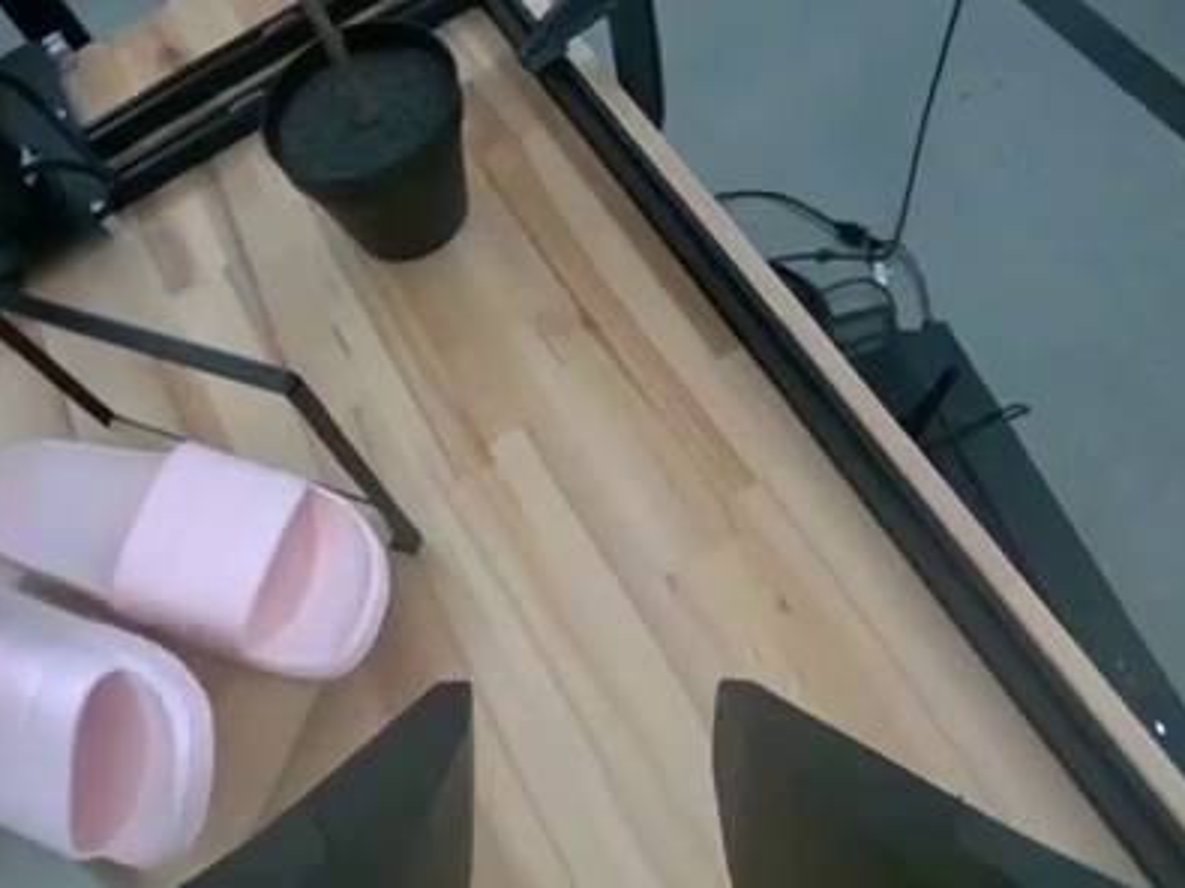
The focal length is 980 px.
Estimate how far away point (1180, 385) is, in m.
1.361
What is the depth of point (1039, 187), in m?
1.523
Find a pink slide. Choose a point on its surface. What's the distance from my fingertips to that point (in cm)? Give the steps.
Where the fingertips would meet: pixel (610, 711), depth ≈ 10.9 cm
Pink slide: pixel (76, 736), depth ≈ 41.8 cm
Ahead = object depth - fingertip depth = 41.8 - 10.9 = 30.9 cm
Right of the fingertips ≈ -20.0 cm
Down from the fingertips ≈ 6.4 cm
Straight-line distance = √(ahead² + right² + down²) = √(30.9² + (-20.0)² + 6.4²) = 37.4 cm
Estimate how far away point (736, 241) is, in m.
0.576
